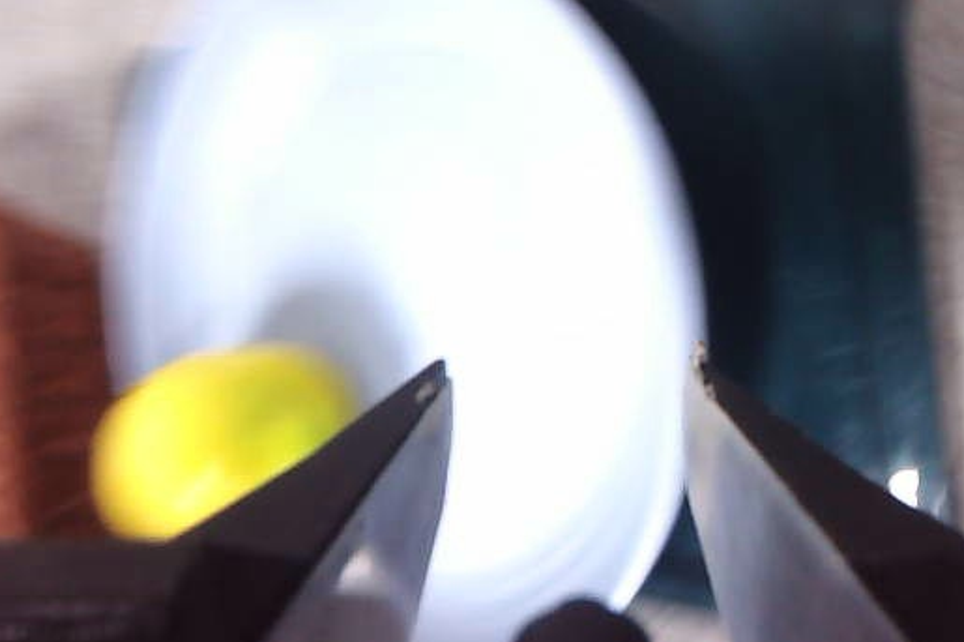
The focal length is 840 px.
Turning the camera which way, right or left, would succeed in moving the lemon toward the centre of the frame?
left
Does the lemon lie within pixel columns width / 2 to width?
no
